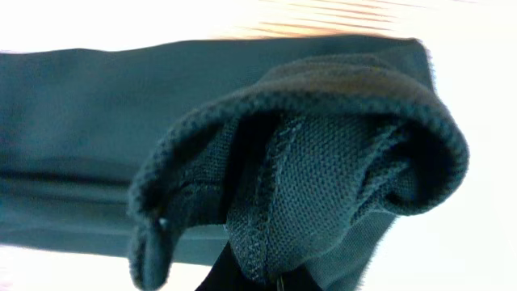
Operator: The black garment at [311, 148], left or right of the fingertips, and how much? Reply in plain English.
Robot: About 1.6 cm right, I think.
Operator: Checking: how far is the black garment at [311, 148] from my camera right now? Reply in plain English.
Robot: The depth is 7.7 cm.
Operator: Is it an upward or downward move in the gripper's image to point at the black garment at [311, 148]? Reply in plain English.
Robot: Needs to go up.
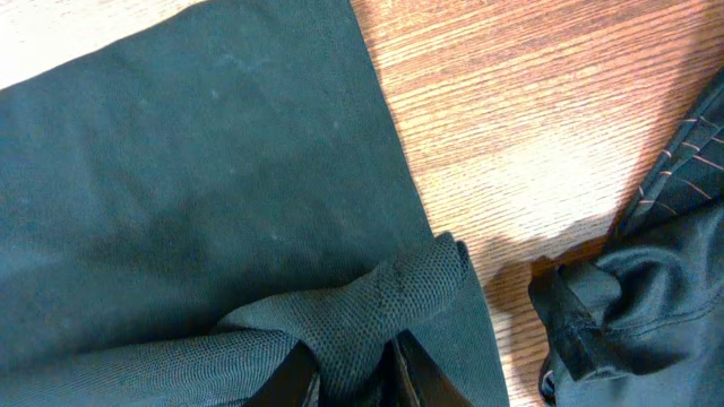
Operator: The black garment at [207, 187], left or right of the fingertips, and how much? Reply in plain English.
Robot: About 7.6 cm left, I think.
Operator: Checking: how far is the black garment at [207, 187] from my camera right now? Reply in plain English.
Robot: The depth is 18.3 cm.
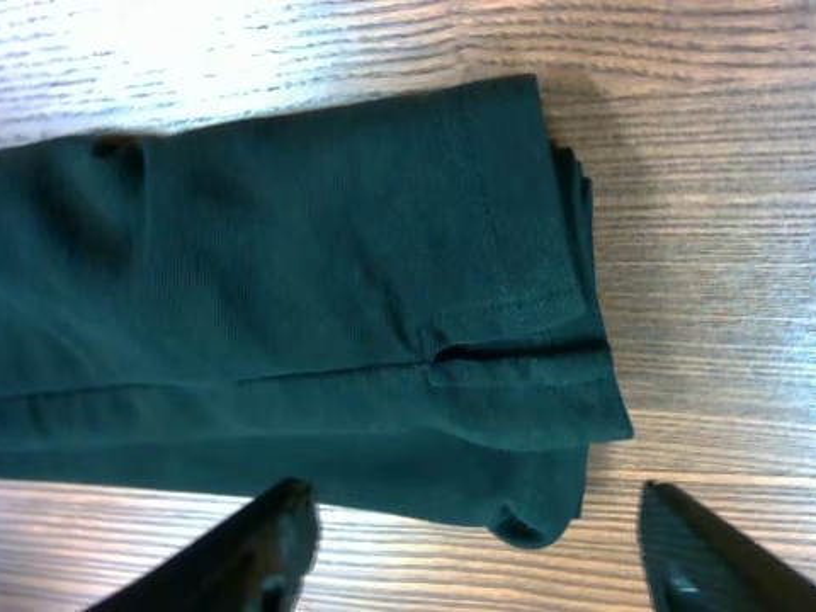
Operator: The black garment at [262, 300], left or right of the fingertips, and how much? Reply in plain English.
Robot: About 6.1 cm left, I think.
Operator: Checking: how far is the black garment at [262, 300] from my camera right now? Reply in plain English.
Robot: The depth is 15.4 cm.
